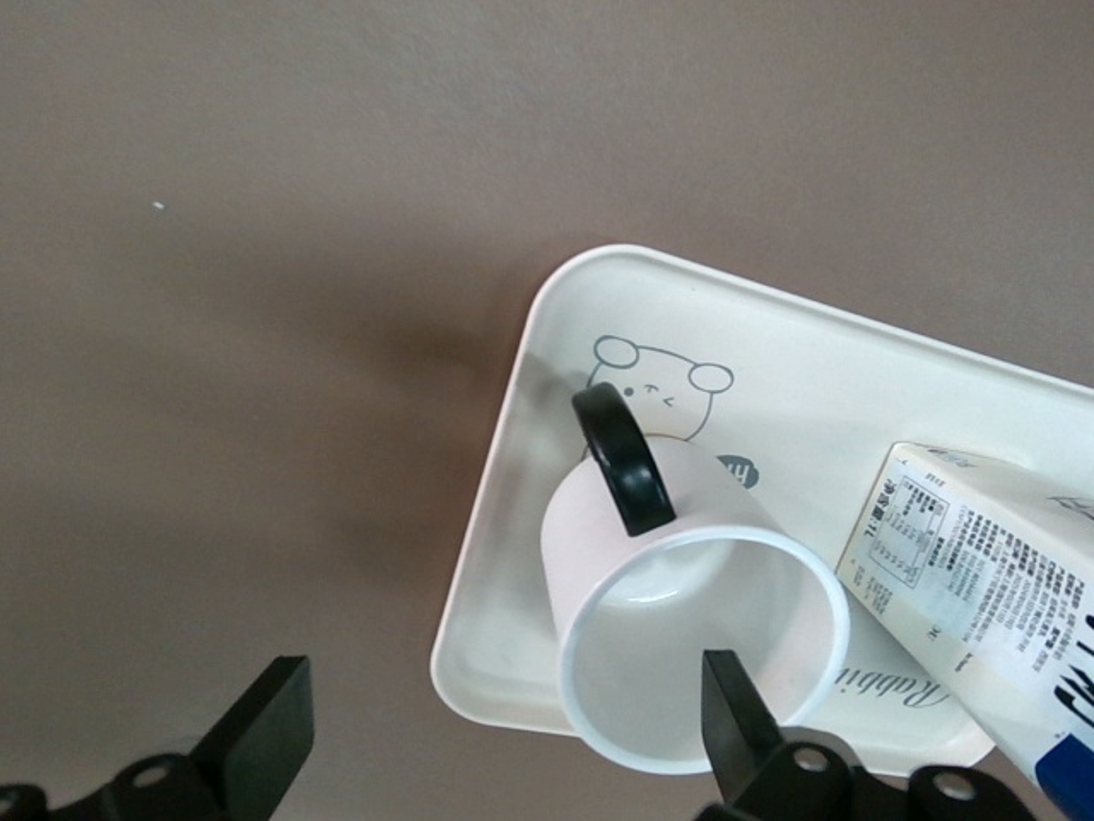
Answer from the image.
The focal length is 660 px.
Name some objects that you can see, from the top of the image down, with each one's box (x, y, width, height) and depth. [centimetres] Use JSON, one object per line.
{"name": "white tray", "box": [431, 246, 663, 529], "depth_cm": 27.8}
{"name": "white mug", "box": [542, 383, 308, 392], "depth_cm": 19.5}
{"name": "white milk carton", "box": [838, 443, 256, 375], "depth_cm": 23.9}

